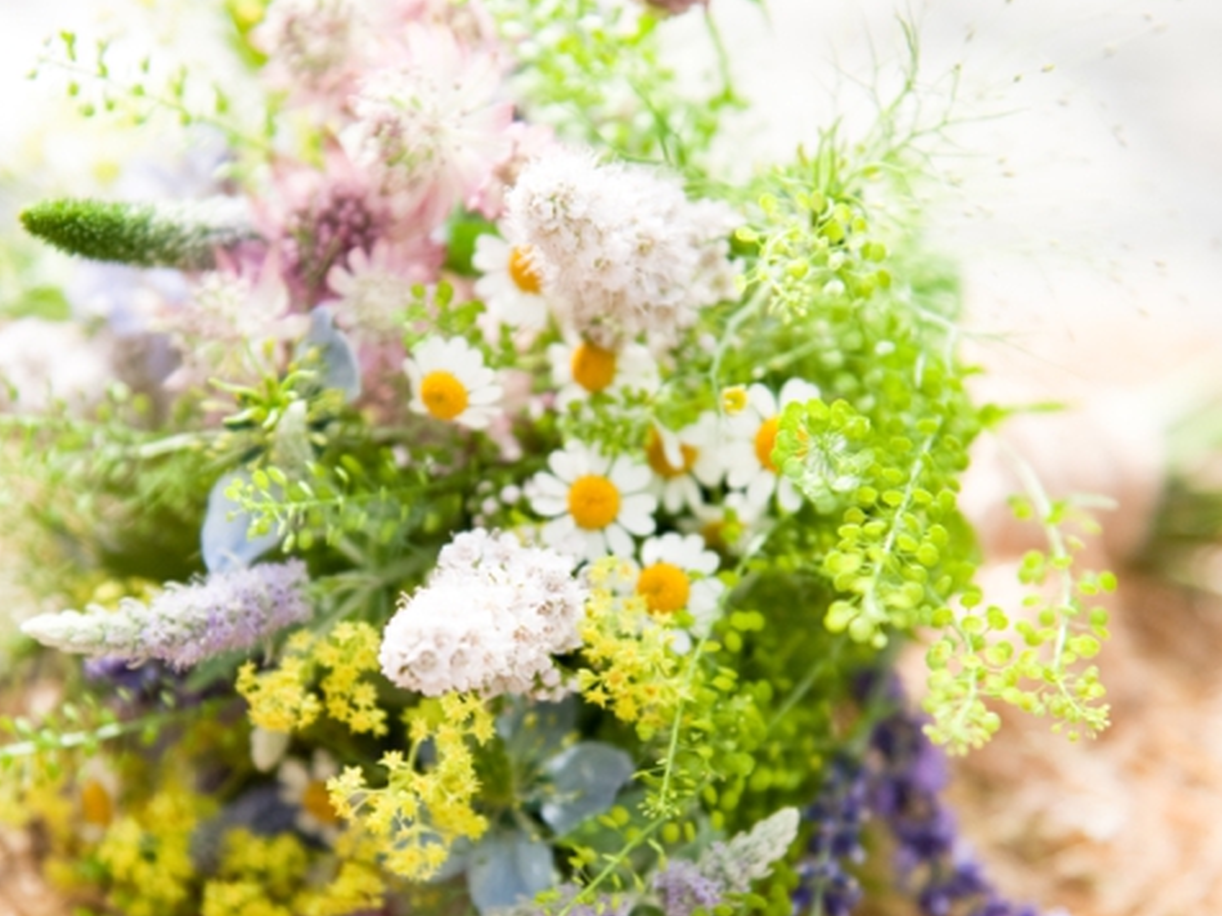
Prompt: Is the cluster of white flowers at pixel x=618, y=245 small enough across to fit a 20 millimeters opening? Write 1 for yes and 0 for no.
Response: 0

Prompt: Is the pink flower at pixel x=430, y=122 small enough across to fit a 51 millimeters opening? Write 1 for yes and 0 for no.
Response: 1

Prompt: Is the yellow flower cluster at pixel x=418, y=791 small enough across to fit a 50 millimeters opening? Write 1 for yes and 0 for no.
Response: 1

Prompt: Is the lilac flower at pixel x=186, y=618 small enough across to fit a 30 millimeters opening? Write 1 for yes and 0 for no.
Response: 1

Prompt: Let me know the depth of the pink flower at pixel x=430, y=122. [millimeters] Roughly is fine.
Response: It's 264 millimeters away.

Prompt: How far away from the viewer does the yellow flower cluster at pixel x=418, y=791 sit? [millimeters] Roughly is fine.
Response: Close to 244 millimeters.

Prompt: What's the depth to the cluster of white flowers at pixel x=618, y=245? [millimeters] Roughly is fine.
Response: It's 244 millimeters away.

